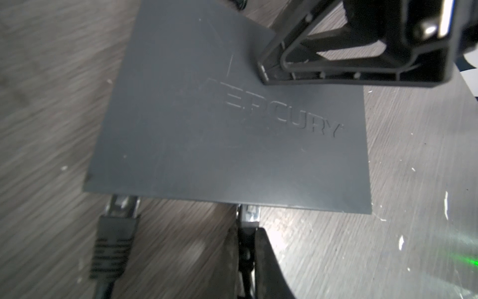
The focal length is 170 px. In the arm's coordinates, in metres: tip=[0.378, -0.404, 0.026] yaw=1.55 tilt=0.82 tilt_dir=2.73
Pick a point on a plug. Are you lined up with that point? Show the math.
Plug: at (249, 212)
Going straight down, the gripper lands at: (243, 239)
Gap right in the picture ≈ 0.000 m
Gap up in the picture ≈ 0.014 m
Picture right, in the arm's axes = (cos(yaw), sin(yaw)) = (cos(1.55), sin(1.55)) = (0.021, 1.000)
Picture up, in the arm's axes = (-sin(yaw), cos(yaw)) = (-1.000, 0.021)
Move = gap right × picture right + gap up × picture up = 0.000 × (0.021, 1.000) + 0.014 × (-1.000, 0.021) = (-0.014, 0.000) m
Goal = tip + move = (0.378, -0.404) + (-0.014, 0.000) = (0.364, -0.404) m
Length of the move = √((-0.014)² + 0.000²) = 0.014 m
Lined up (within 0.02 m)? 0.014 < 0.02, so yes
